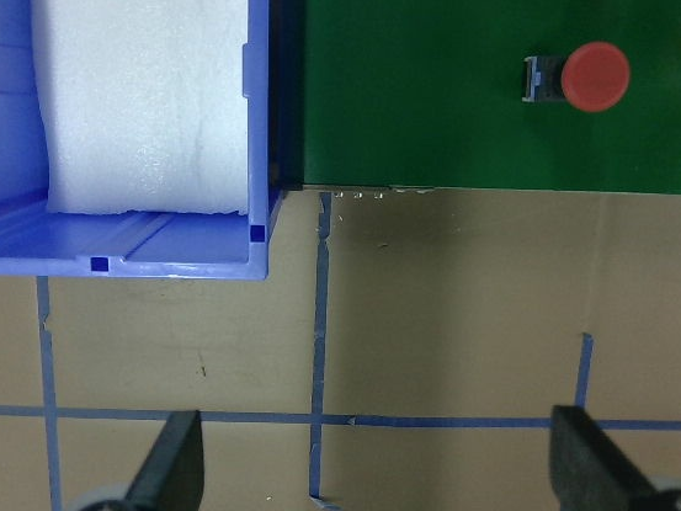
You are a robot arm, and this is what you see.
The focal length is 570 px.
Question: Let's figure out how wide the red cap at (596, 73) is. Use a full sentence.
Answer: The span of the red cap at (596, 73) from edge to edge is 1.5 inches.

